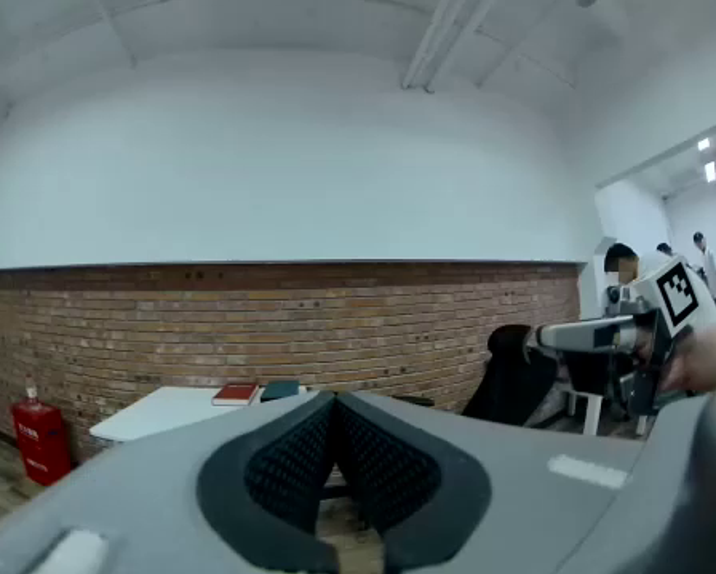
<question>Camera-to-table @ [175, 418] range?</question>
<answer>approx. 0.732 meters</answer>
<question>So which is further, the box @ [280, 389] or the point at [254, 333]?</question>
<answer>the point at [254, 333]</answer>
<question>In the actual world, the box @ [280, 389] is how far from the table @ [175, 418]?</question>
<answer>approx. 0.464 meters</answer>
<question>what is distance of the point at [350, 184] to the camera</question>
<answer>approx. 1.317 meters</answer>
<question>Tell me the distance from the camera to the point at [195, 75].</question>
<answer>approx. 1.107 meters</answer>
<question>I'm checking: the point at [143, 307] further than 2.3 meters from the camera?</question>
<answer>nope</answer>
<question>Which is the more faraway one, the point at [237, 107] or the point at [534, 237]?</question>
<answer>the point at [534, 237]</answer>
